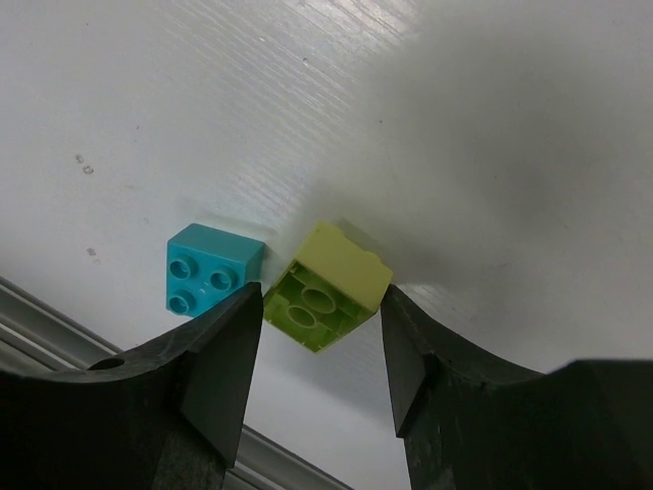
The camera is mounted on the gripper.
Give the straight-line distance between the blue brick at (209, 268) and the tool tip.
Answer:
About 0.041 meters.
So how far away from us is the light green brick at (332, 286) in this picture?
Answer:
About 0.133 meters.
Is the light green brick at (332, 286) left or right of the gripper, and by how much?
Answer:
0.005 meters to the right.
